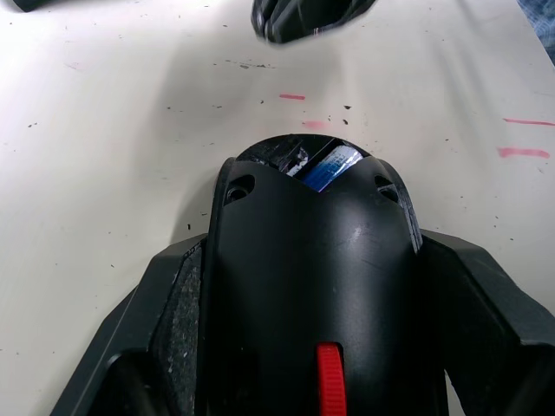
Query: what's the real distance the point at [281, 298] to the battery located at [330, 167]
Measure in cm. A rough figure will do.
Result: 4 cm
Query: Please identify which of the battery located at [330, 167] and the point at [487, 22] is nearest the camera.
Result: The battery located at [330, 167]
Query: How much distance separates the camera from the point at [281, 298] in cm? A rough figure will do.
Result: 8 cm
